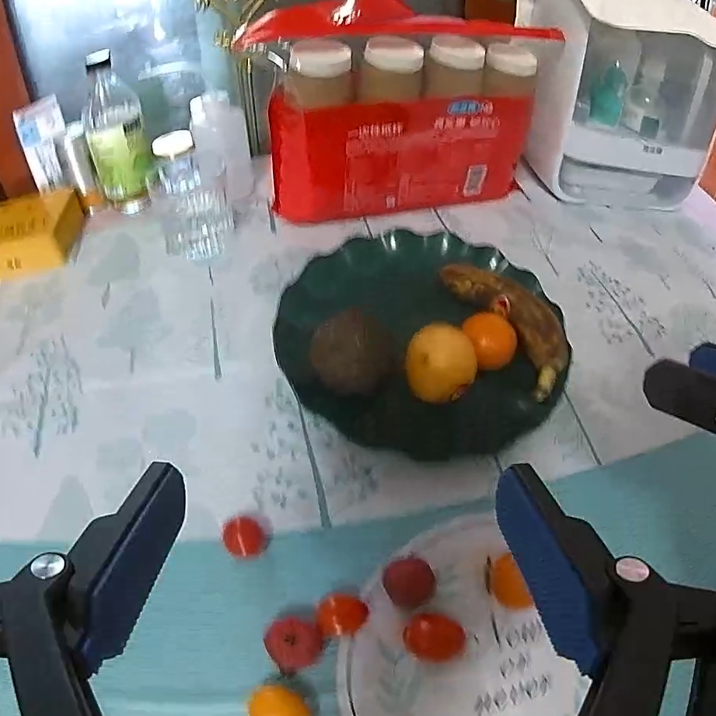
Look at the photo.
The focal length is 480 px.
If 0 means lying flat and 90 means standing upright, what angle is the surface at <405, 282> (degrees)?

Roughly 5 deg

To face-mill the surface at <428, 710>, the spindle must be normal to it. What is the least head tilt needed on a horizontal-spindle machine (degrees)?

Roughly 90 deg

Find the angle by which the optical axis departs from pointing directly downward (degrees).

Roughly 38 deg

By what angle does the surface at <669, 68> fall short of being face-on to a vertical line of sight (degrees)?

Roughly 85 deg

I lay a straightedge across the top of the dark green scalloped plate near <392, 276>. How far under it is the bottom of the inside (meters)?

Roughly 0.02 m

